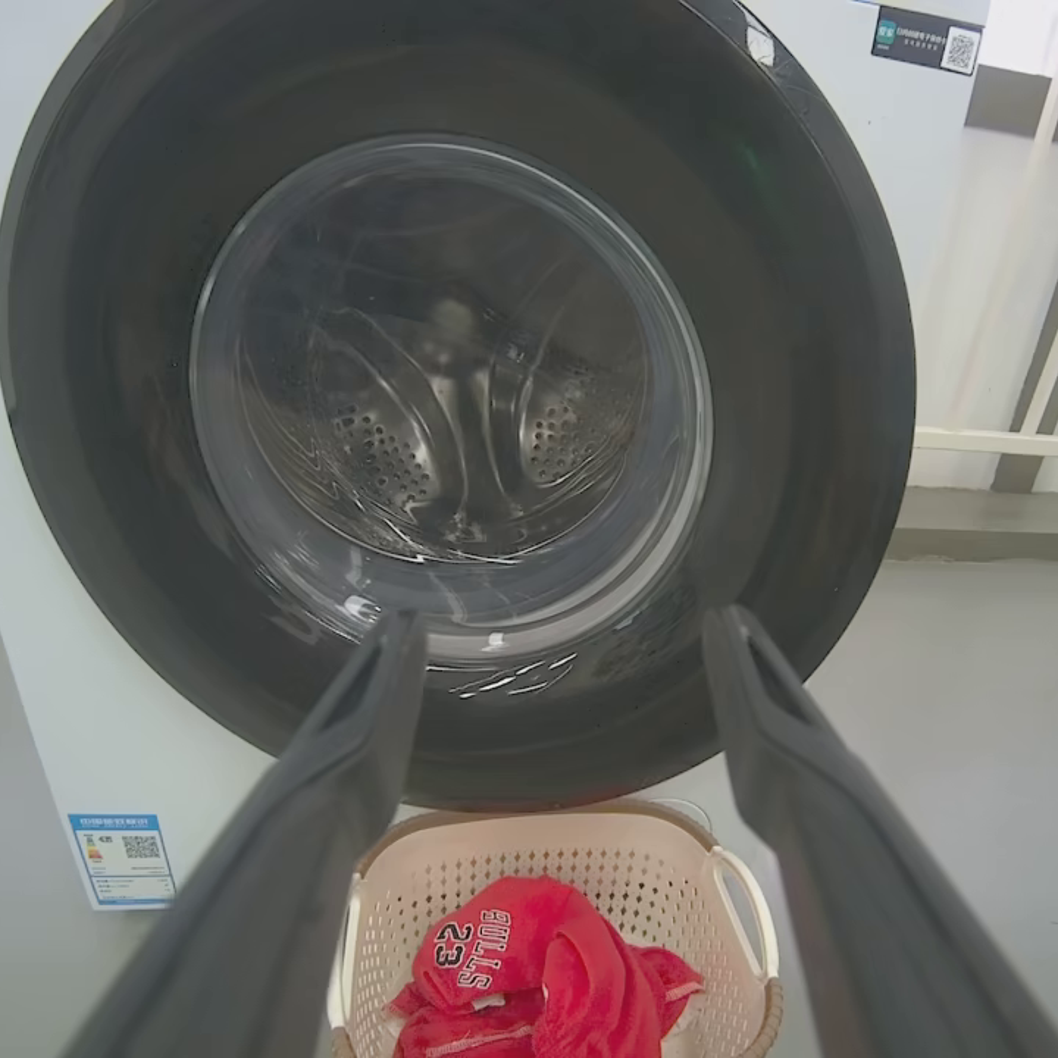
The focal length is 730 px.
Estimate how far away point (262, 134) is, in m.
0.35
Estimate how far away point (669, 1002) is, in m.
0.52
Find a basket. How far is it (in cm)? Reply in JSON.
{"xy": [578, 867], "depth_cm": 60.4}
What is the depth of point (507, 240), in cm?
42.3
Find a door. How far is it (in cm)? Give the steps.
Position in the image: (96, 369)
Endpoints: (6, 404), (913, 404)
Size in pixels = 913 - 6 = 907 px
Real size ≈ 47.8 cm
Depth = focal length * real size / size in pixels = 730 * 47.8 / 907 = 38.5 cm
